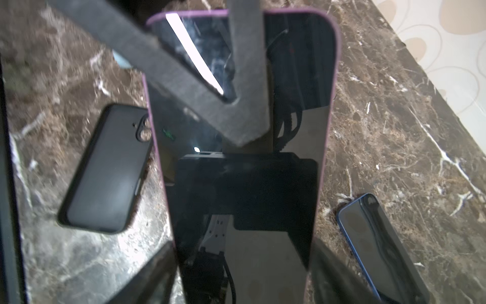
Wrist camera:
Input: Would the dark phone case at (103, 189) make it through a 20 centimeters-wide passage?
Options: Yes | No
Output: Yes
